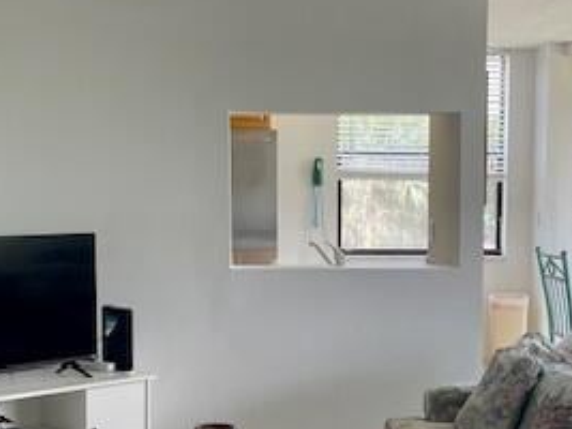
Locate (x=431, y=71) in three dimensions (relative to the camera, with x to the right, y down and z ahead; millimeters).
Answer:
(696, -674, 4810)

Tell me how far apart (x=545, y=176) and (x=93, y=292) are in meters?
4.08

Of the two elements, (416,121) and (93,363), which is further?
(416,121)

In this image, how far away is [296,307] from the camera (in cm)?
487

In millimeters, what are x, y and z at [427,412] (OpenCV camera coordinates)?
(611, 856, 4269)

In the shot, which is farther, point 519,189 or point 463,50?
point 519,189

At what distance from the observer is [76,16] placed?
474 centimetres

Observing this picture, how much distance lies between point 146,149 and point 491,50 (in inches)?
148

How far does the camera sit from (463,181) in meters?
4.84

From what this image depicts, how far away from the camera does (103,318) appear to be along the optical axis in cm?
456

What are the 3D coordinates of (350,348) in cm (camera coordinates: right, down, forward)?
(32, 66, 490)

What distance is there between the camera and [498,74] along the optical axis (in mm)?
7724

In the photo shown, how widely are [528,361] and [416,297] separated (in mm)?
1206

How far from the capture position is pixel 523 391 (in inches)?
144

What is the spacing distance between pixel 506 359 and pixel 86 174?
7.05ft

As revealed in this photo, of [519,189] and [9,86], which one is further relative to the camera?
[519,189]

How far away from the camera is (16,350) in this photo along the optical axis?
435 centimetres

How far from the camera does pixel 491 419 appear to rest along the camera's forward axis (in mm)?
3672

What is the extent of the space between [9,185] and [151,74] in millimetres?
834

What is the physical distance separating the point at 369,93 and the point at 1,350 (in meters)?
2.04

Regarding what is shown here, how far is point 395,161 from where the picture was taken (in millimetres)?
7196
